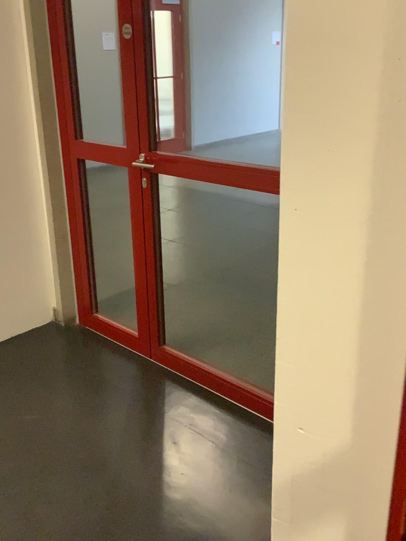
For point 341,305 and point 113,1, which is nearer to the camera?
point 341,305

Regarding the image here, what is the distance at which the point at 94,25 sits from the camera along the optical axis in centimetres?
325

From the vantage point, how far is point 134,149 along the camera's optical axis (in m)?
2.58

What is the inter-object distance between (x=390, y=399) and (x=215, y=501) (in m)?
0.97

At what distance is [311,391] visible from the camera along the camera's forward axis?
1494mm

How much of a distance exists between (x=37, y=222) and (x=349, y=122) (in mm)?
2329

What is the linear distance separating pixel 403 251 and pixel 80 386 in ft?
6.40

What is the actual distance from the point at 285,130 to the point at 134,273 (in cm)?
159

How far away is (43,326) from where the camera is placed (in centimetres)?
333

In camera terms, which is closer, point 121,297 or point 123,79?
point 123,79

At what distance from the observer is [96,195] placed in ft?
11.5

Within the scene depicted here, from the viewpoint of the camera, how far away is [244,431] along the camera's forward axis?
2.42 m

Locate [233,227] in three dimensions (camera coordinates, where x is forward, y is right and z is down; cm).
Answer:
(495, 27, -37)

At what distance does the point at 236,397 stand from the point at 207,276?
5.06ft

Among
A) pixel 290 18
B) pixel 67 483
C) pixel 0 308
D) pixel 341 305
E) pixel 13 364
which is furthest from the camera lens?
pixel 0 308

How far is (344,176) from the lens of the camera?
1250 millimetres

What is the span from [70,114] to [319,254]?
1923 mm

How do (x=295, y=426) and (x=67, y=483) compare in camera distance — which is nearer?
(x=295, y=426)

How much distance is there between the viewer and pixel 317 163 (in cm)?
128

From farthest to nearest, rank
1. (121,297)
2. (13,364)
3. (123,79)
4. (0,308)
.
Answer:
1. (121,297)
2. (0,308)
3. (13,364)
4. (123,79)

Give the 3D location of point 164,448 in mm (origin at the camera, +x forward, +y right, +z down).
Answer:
(2340, -158, 713)

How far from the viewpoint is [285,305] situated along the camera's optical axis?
146 cm

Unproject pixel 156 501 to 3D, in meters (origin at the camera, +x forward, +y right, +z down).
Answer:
(2.08, -0.17, 0.82)
